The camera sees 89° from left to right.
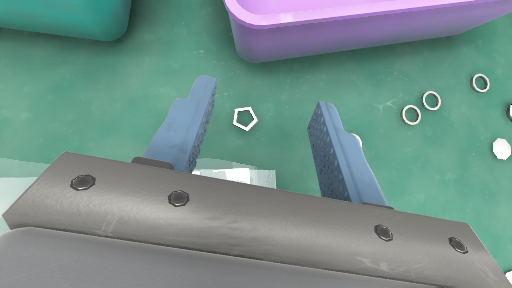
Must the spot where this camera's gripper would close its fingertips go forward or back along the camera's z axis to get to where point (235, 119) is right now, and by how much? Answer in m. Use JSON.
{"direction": "forward", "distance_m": 0.075}

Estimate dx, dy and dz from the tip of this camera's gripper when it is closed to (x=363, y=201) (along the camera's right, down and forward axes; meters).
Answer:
(0.032, 0.043, -0.061)

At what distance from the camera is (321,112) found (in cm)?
13.9

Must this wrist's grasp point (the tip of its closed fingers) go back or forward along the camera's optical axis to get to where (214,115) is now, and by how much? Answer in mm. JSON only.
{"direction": "forward", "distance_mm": 76}

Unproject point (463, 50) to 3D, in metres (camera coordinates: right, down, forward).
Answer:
(0.215, -0.097, 0.271)

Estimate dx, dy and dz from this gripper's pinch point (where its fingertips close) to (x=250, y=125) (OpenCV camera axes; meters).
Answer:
(-0.010, 0.007, 0.076)

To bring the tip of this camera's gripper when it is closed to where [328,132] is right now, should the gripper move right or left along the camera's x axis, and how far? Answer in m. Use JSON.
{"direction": "right", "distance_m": 0.029}

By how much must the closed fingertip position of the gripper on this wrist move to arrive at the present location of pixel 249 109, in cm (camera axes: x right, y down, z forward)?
(-1.1, -0.7, 7.8)

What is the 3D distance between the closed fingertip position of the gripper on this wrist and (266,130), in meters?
0.082

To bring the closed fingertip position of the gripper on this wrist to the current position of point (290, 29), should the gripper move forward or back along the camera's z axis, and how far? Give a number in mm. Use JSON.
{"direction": "forward", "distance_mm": 19}

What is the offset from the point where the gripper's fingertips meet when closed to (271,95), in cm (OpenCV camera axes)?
(0.9, -2.1, 8.6)

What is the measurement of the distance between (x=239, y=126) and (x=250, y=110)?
0.68 inches

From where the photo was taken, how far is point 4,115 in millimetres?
205

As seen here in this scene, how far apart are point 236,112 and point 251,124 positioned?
17 mm

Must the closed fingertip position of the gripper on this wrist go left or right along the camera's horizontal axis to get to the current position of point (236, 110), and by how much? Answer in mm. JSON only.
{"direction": "left", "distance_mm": 22}

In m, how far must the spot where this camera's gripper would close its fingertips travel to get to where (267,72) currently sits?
0.098

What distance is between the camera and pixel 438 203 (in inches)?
9.66

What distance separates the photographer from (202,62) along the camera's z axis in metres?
0.232

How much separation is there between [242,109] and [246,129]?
0.059 feet

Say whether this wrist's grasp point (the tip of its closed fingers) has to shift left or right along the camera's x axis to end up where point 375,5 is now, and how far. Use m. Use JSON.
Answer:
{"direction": "right", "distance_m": 0.067}
